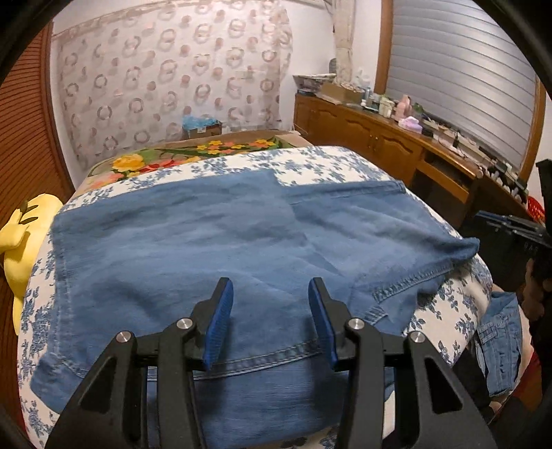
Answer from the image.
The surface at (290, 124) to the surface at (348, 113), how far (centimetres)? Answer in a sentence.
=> distance from the surface at (290, 124) to the surface at (348, 113) is roughly 84 centimetres
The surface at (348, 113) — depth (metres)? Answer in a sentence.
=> The surface at (348, 113) has a depth from the camera of 1.40 metres.
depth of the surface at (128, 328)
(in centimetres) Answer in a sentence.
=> The camera sees the surface at (128, 328) at a depth of 12 centimetres.
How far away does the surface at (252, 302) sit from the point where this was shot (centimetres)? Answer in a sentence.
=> The surface at (252, 302) has a depth from the camera of 14 centimetres.
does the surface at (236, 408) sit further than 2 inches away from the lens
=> Yes.
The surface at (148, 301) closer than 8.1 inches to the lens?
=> Yes.
